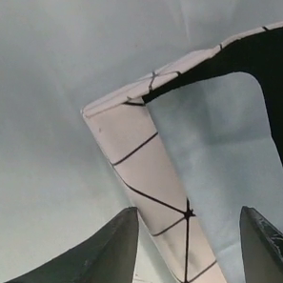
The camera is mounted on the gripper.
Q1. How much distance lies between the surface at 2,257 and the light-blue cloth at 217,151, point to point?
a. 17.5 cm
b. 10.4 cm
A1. b

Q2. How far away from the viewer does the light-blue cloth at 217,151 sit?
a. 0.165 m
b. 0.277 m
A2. a

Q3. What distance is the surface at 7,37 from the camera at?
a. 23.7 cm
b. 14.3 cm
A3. b

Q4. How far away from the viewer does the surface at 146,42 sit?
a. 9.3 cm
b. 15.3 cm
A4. b

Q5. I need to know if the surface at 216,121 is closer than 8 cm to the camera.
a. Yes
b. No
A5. b

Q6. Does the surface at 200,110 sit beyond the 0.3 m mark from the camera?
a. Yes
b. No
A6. b

